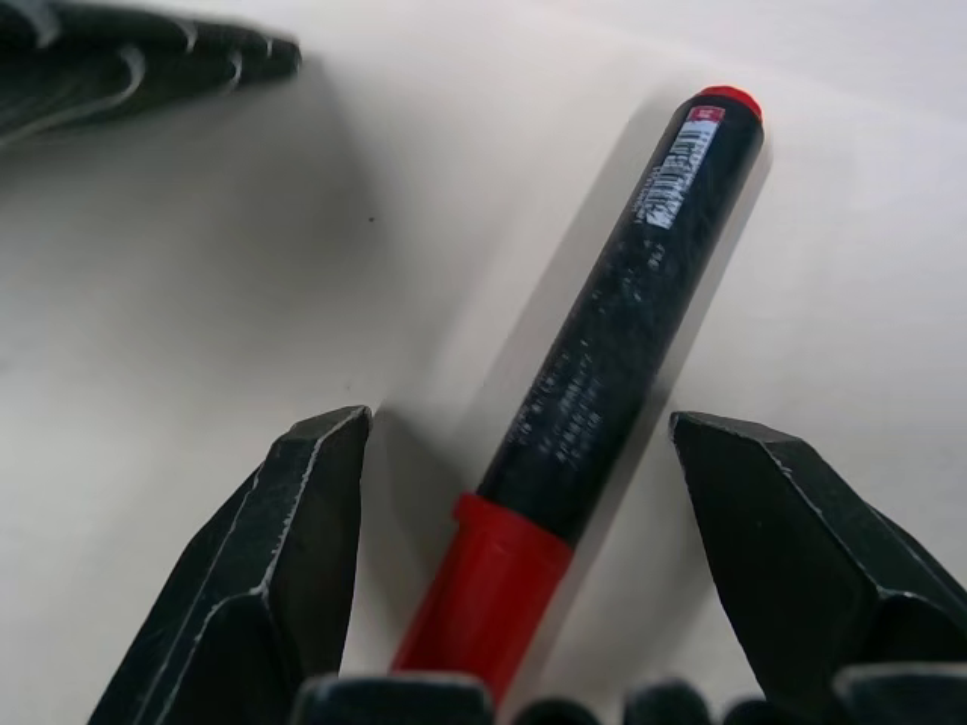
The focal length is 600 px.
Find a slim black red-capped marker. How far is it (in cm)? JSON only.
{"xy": [529, 512], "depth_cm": 8.6}
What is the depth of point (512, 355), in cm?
11.1
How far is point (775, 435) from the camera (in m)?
0.080
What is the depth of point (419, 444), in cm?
10.6
